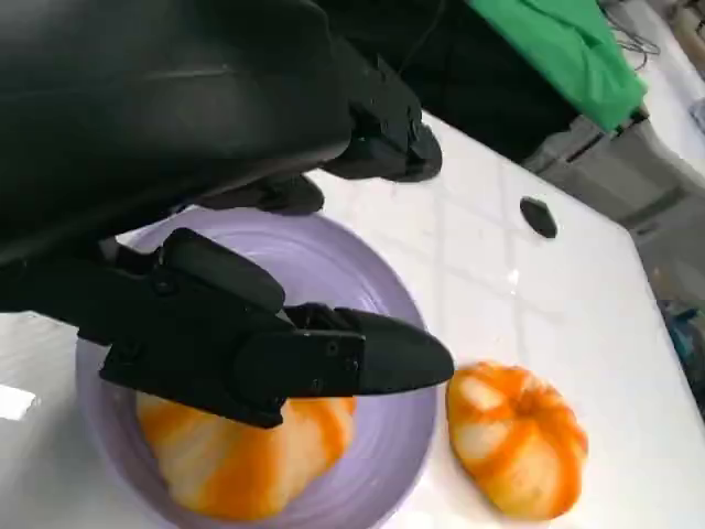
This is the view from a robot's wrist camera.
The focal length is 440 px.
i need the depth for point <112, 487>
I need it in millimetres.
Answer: 187
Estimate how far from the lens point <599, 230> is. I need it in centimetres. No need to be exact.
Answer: 56
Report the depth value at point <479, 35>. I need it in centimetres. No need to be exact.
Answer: 59
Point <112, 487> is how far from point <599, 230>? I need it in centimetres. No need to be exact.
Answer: 58
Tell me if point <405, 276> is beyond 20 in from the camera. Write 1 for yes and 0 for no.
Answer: 0
